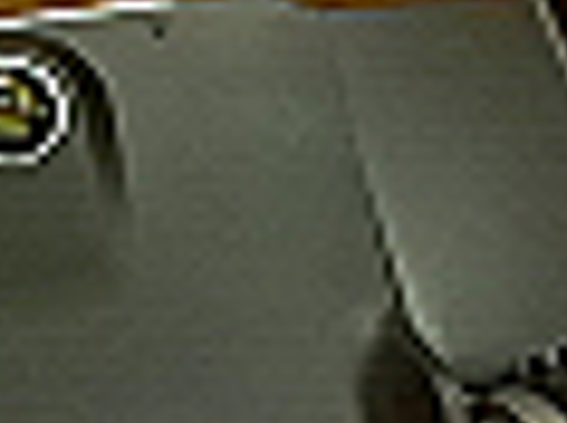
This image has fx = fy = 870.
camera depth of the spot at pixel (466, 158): 52.2 cm.
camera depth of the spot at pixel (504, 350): 47.3 cm.
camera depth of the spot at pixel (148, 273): 43.2 cm.
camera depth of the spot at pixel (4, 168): 43.3 cm.
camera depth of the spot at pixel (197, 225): 44.2 cm.
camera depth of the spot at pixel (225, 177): 45.3 cm.
